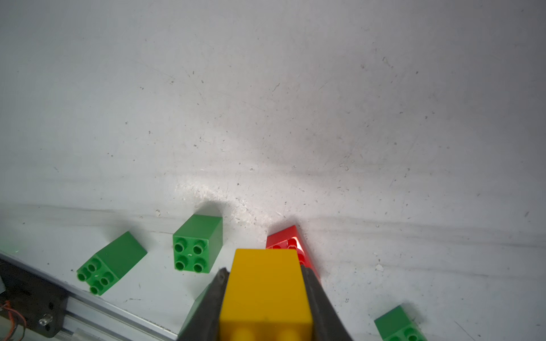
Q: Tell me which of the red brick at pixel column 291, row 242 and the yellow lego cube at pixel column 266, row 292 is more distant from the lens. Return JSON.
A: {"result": "red brick"}
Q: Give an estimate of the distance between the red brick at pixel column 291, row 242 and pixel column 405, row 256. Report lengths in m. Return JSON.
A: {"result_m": 0.112}
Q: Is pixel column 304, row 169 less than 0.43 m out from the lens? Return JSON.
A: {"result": true}
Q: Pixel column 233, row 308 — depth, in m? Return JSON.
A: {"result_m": 0.066}
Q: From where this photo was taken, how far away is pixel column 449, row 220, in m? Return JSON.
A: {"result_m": 0.172}
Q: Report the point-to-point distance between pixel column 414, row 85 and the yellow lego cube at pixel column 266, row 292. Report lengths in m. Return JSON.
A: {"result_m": 0.179}
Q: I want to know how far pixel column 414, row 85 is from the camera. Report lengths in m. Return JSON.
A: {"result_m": 0.153}
